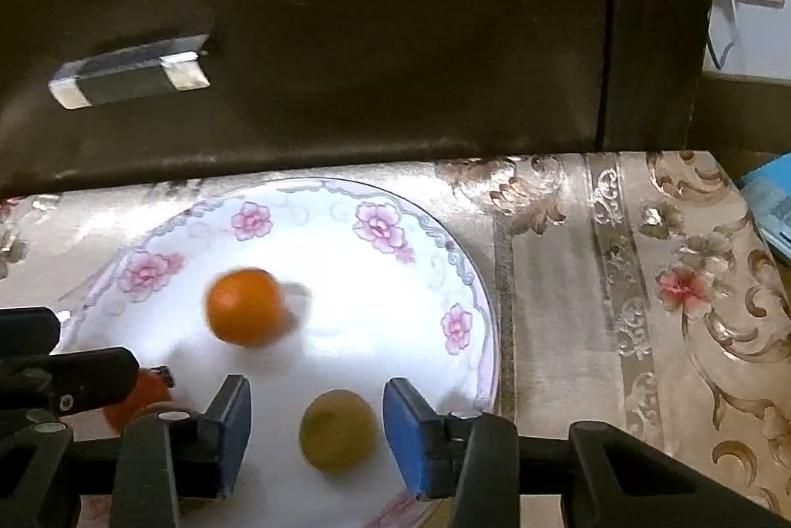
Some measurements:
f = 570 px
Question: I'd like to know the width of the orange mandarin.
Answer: Looks like 3.3 centimeters.

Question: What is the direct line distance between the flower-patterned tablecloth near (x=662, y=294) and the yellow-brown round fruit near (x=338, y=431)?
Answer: They're about 14.4 centimeters apart.

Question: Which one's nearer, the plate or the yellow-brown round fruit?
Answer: The yellow-brown round fruit sits closer.

